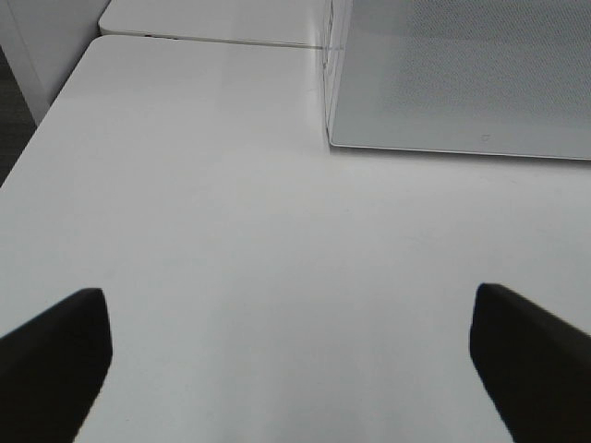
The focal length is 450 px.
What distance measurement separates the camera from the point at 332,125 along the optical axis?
1.584 ft

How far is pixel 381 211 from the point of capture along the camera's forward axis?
46.1cm

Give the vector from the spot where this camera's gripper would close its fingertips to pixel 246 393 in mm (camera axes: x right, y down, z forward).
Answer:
(-35, 111, 219)

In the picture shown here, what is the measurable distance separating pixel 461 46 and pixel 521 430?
0.374m

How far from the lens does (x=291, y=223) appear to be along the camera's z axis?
44.9 centimetres

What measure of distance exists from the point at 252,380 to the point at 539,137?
0.380 meters

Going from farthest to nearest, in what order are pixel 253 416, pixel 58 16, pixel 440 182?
pixel 58 16, pixel 440 182, pixel 253 416

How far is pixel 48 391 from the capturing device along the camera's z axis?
3.64 inches

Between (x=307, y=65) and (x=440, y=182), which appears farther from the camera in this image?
(x=307, y=65)

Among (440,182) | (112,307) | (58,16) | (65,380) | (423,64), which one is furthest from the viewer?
(58,16)

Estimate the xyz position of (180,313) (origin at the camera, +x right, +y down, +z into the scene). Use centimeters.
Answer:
(-9.4, 9.3, 38.1)

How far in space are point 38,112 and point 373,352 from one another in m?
0.504

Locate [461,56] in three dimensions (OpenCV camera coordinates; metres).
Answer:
(0.152, -0.131, 0.416)

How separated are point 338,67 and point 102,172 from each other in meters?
0.269

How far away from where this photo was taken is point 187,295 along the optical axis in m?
0.392

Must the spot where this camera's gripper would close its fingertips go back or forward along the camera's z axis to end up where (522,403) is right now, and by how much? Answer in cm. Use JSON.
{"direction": "back", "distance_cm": 2.1}

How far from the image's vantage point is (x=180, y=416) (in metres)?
0.327

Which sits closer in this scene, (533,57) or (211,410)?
(211,410)

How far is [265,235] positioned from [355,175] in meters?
0.125

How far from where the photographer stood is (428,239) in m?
0.440

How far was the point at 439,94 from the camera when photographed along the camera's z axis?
1.467 feet

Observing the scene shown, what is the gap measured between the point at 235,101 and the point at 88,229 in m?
0.243

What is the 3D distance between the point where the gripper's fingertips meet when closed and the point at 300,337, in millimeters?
262

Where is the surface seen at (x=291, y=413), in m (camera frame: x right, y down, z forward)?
(-0.002, 0.153, 0.332)

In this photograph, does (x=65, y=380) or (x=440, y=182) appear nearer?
(x=65, y=380)

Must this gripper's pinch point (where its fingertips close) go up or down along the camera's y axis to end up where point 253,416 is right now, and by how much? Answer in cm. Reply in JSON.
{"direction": "down", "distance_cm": 12.3}

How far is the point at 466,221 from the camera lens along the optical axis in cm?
45.7
